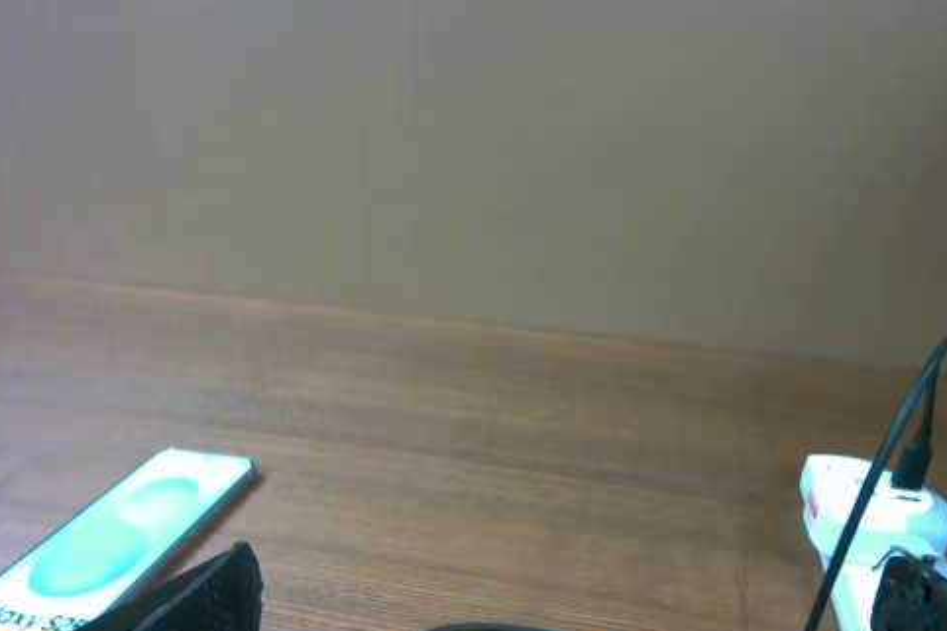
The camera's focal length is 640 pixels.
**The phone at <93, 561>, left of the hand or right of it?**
Left

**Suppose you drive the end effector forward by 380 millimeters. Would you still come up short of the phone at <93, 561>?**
No

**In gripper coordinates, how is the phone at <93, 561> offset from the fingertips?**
244 millimeters left, 160 millimeters down, 175 millimeters forward

